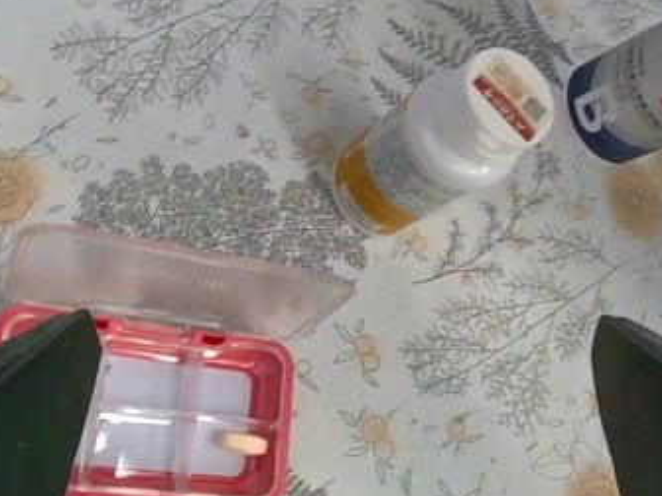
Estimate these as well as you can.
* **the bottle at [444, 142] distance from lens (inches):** 12
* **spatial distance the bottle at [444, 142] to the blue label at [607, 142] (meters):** 0.10
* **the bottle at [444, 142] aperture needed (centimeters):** 4
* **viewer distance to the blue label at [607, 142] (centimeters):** 38
